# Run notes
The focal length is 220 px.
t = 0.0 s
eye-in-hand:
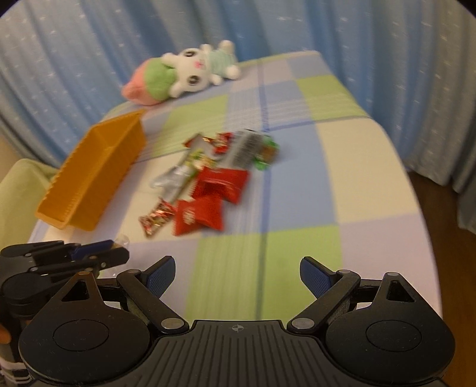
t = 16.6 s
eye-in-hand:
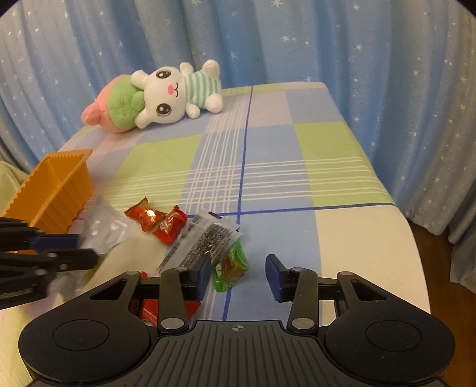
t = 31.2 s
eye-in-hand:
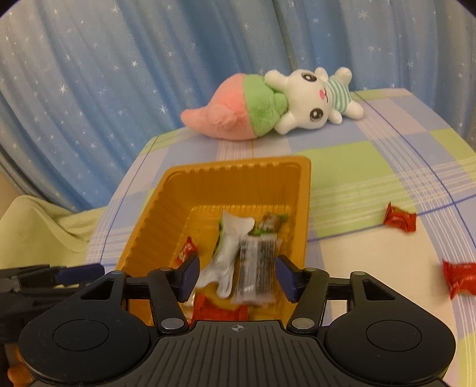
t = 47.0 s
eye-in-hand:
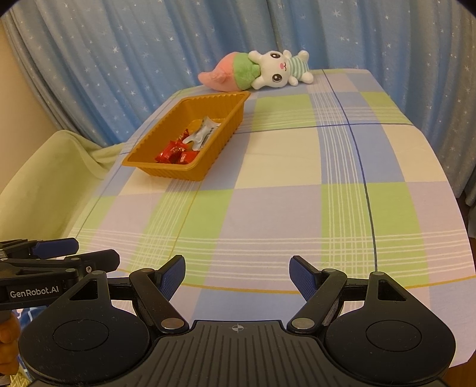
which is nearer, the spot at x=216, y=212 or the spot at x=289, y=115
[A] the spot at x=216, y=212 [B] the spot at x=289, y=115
A
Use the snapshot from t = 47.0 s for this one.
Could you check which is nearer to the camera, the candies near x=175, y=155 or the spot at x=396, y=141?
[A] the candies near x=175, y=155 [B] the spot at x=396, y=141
B
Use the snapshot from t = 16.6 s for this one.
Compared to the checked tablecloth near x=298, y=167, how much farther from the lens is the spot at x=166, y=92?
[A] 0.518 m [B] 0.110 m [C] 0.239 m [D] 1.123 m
B
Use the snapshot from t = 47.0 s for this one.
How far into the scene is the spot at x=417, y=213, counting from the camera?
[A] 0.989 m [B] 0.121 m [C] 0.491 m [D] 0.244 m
D
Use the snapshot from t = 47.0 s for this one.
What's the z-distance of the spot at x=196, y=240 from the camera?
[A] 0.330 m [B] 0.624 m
A
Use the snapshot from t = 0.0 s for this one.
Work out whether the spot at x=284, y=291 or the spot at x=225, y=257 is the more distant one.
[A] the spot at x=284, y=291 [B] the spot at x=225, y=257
B
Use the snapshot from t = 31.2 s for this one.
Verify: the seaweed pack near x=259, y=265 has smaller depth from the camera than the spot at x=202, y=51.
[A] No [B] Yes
B
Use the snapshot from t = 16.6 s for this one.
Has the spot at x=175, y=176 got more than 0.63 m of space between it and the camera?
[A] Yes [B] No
B
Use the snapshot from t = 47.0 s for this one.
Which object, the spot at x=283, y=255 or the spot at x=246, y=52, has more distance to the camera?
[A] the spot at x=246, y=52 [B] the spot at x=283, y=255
A
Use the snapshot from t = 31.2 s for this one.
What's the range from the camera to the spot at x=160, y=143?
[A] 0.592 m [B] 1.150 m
A
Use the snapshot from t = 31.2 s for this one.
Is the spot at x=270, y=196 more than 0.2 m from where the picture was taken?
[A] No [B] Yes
B
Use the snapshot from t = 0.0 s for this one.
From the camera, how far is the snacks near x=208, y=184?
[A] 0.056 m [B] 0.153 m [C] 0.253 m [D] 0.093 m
C
